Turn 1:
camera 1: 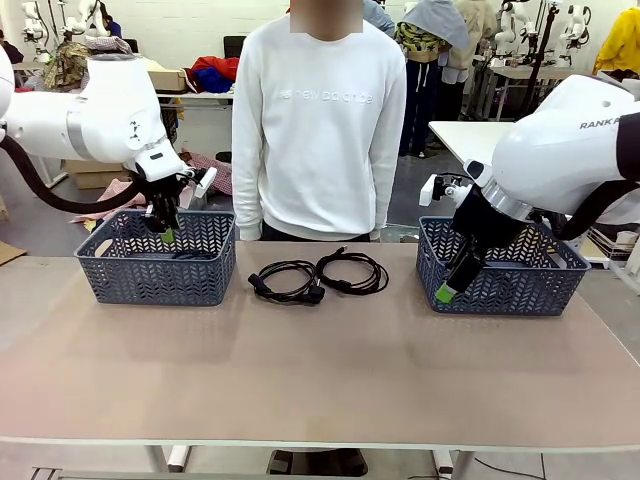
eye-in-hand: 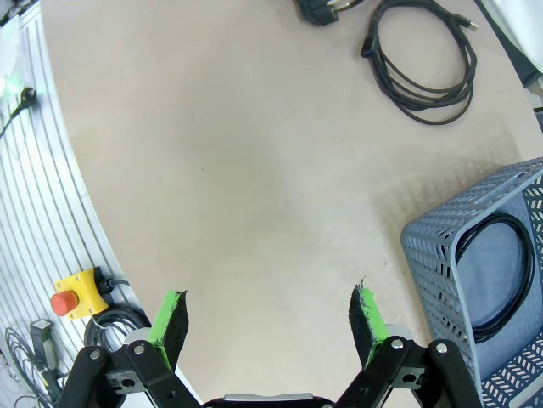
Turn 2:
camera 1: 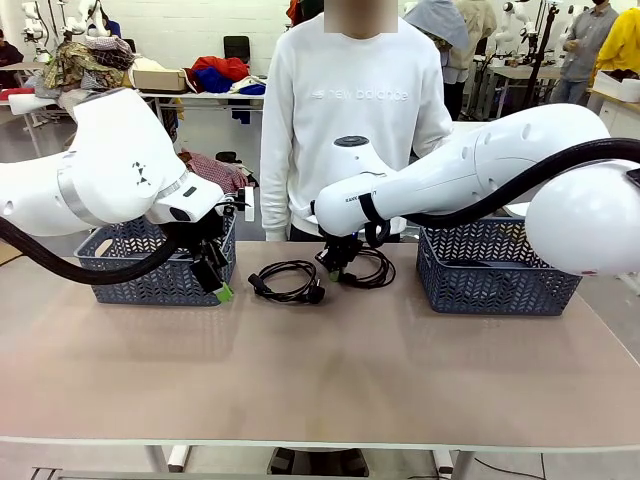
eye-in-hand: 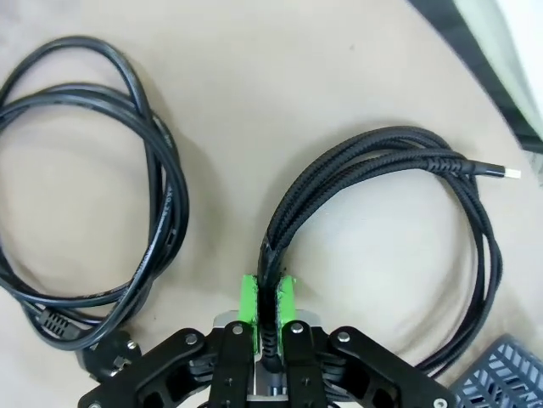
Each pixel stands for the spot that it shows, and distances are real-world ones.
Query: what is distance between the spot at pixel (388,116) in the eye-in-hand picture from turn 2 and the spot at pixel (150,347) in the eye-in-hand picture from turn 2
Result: 194 mm
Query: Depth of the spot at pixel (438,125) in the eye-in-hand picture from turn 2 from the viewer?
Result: 148 mm
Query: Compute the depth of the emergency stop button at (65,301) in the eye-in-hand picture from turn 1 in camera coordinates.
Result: 388 mm
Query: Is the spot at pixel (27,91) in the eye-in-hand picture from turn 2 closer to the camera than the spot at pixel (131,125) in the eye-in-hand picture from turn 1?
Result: Yes
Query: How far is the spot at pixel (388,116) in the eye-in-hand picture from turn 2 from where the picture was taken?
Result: 145 mm
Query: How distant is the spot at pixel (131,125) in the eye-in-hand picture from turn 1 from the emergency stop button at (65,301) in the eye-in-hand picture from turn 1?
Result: 293 mm
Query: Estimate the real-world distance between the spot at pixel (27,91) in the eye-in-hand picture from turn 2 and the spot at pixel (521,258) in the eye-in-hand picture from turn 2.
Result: 353 mm
